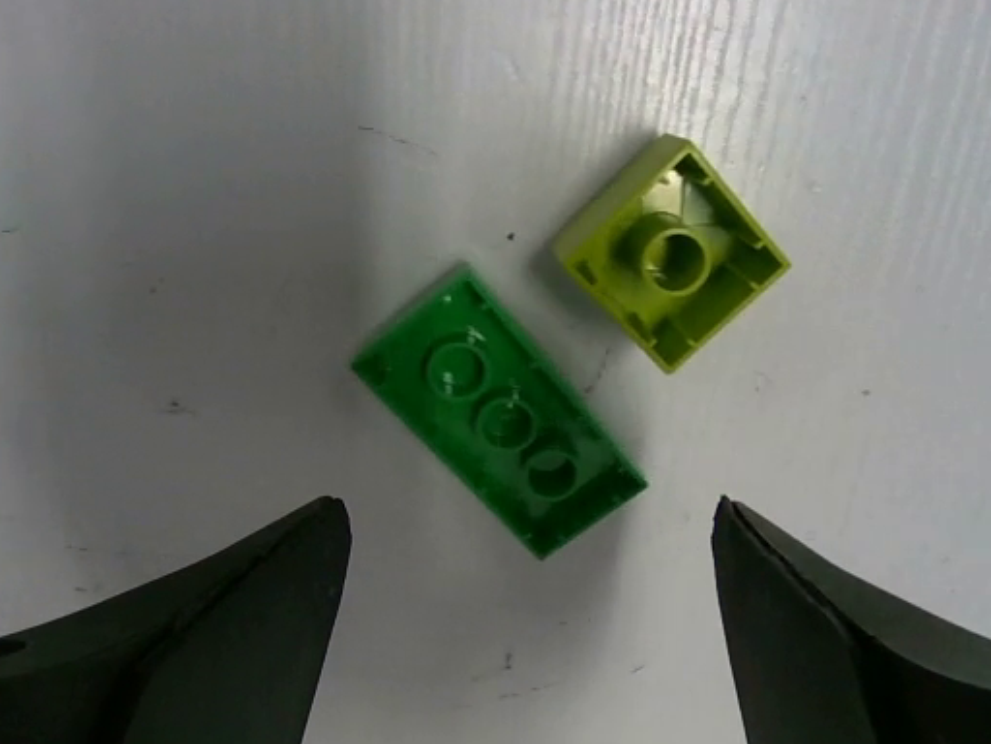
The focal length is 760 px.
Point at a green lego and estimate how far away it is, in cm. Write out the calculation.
Position in the image: (453, 363)
Edge pixels: (405, 311), (589, 525)
Size in the image = sqrt((589 - 405)^2 + (525 - 311)^2) = 282 px
Real size ≈ 6.3 cm
Distance from the camera = focal length * real size / size in the image = 760 * 6.3 / 282 = 17.0 cm
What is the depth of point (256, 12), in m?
0.135
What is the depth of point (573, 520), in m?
0.174
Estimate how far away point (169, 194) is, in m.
0.147
